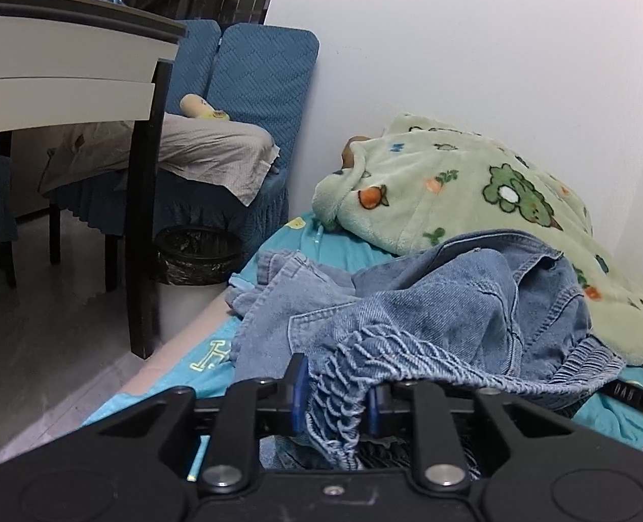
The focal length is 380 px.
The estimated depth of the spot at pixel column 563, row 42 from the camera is 927 mm.
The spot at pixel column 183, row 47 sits 1088 mm from the camera.
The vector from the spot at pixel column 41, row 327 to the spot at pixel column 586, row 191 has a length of 1732 mm.
